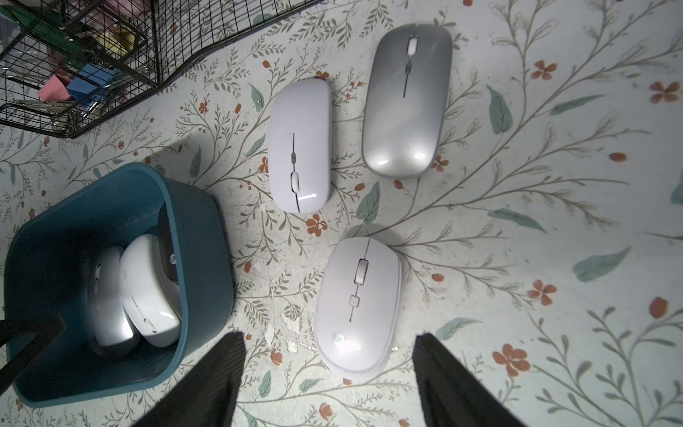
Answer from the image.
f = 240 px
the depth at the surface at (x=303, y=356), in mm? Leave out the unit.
210
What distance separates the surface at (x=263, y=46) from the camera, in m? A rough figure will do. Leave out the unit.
0.25
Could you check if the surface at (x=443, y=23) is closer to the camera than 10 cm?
No
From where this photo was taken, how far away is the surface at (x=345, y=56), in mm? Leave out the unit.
219
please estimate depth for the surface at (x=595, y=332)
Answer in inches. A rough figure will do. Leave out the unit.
6
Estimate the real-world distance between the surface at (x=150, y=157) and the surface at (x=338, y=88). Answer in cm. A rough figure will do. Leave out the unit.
24
